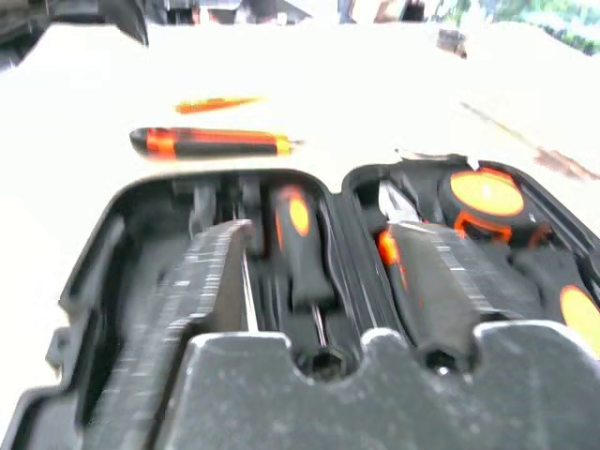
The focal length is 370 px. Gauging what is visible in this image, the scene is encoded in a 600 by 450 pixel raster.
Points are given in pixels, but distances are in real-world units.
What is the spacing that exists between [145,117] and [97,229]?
0.648 feet

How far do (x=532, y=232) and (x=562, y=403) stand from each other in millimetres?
208

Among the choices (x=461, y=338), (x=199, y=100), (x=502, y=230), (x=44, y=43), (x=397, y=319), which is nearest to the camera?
(x=461, y=338)

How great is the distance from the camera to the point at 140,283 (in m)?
0.211

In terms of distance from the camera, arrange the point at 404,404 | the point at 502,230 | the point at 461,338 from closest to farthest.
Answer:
the point at 404,404 < the point at 461,338 < the point at 502,230

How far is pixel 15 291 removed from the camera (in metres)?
0.213

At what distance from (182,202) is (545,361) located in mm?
233

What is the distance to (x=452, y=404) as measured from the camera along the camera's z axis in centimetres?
4.6

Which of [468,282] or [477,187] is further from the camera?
[477,187]

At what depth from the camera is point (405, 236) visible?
94mm

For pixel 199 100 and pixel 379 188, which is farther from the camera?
pixel 199 100

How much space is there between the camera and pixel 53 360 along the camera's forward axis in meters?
0.156

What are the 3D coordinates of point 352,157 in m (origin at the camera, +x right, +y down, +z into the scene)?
(0.052, -0.060, 0.339)

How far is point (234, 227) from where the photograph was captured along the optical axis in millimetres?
93

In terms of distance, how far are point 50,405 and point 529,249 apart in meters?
0.256

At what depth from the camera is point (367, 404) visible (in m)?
0.046

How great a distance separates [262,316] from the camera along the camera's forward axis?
186mm

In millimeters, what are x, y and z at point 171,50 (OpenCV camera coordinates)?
(-173, -242, 513)

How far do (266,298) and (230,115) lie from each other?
0.811ft

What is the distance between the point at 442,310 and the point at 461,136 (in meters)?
0.324

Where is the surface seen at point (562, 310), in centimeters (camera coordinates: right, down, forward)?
(13.5, 4.4, 18.4)

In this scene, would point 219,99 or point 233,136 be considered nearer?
point 233,136

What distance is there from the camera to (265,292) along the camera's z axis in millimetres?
197
